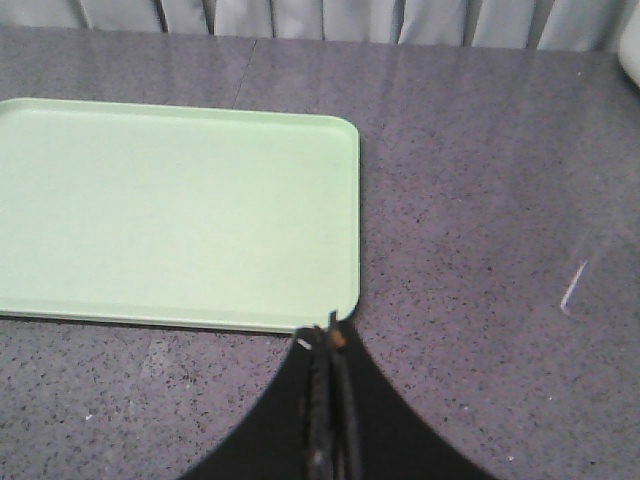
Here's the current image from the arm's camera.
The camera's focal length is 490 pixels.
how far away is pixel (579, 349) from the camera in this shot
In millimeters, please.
Roughly 321 mm from the viewpoint.
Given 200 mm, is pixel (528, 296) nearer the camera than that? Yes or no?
no
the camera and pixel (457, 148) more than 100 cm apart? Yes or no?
no
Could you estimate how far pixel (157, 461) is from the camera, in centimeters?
Pixel (157, 461) sits about 26.6 cm away.
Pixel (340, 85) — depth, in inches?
Somewhere near 22.3 in.
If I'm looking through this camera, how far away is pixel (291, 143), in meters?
About 0.476 m from the camera.
